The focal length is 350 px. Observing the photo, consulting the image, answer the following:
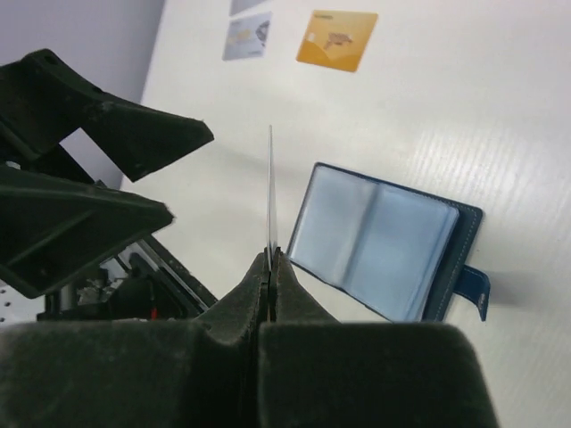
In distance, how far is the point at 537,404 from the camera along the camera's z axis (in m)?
0.21

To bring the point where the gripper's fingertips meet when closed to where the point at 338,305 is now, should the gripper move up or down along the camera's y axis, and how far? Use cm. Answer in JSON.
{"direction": "down", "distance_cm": 6.1}

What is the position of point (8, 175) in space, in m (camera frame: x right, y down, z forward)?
(-0.126, -0.018, 0.156)

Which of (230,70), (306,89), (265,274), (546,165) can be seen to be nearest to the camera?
(265,274)

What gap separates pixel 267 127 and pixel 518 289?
289mm

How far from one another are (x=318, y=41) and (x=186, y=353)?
1.247 ft

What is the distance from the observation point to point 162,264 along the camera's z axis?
543mm

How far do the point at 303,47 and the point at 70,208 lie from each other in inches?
11.73

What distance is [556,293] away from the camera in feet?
0.68

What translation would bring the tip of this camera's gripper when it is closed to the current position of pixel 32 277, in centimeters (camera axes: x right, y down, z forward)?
(-12.2, 1.1, 2.4)

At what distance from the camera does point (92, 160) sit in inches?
27.16

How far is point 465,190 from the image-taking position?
24.8 centimetres

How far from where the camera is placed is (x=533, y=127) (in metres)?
0.22

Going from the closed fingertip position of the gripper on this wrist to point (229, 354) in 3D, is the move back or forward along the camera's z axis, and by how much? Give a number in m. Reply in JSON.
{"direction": "back", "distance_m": 0.106}

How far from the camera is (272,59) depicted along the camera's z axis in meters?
0.41

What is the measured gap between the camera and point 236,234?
0.42 meters

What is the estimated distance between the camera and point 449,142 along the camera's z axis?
0.851 feet

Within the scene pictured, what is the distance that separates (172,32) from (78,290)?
1.435 feet

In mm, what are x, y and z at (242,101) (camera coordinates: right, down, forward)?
(-58, -144, 440)

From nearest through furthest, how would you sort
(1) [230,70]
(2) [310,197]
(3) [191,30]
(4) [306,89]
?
(2) [310,197] → (4) [306,89] → (1) [230,70] → (3) [191,30]

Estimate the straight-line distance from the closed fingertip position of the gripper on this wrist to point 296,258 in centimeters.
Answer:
19.0

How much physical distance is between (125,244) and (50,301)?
33.9 centimetres

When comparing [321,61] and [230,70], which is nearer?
[321,61]

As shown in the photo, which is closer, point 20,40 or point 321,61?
point 321,61

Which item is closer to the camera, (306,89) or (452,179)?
(452,179)

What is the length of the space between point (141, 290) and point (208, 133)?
366 mm

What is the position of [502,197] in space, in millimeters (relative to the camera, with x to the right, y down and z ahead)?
(143, -12, 232)
